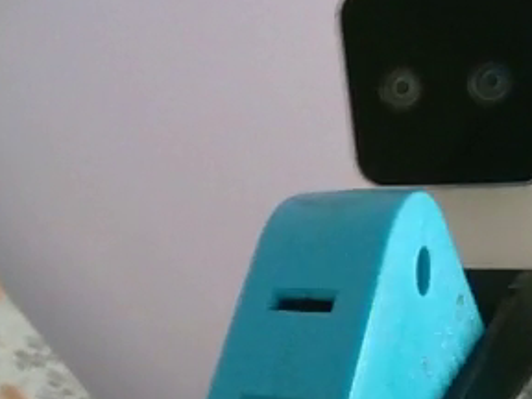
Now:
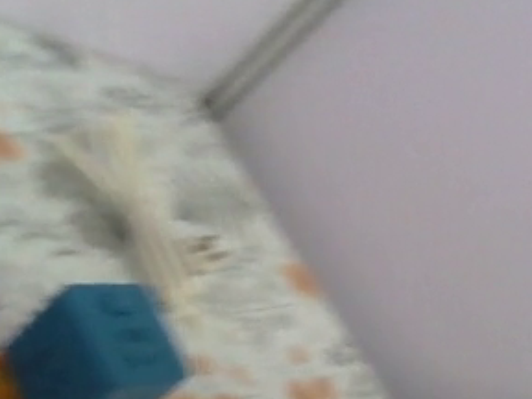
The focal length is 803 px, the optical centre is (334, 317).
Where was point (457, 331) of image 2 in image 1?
[154, 318]
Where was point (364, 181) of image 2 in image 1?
[41, 169]
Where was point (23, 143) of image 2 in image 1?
out of view
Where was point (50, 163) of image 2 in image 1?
out of view
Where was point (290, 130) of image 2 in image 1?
out of view
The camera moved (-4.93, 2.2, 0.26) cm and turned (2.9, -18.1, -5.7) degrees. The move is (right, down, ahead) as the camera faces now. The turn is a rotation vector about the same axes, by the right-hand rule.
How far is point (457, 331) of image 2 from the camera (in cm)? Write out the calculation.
Match in image 1: (154, 318)
Lens distortion: small
With the camera's turn undone = (154, 318) rotated by (-2.9, 18.1, 5.7) degrees = (409, 354)
Disparity in x = 409 - 457 = -48 px
Pixels from centre = 409 - 334 = 75 px
Depth = (focal length × move right - pixels from centre × move ahead) / disparity = (803 × (-4.93) - 75 × 0.26) / (-48) = (-3958.79 - 19.5) / (-48) = -3978.29 / (-48) = 82.9 cm
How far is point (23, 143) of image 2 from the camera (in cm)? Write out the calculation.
Match in image 1: out of view, so can't triangulate
Estimated depth ≈ 58.9 cm
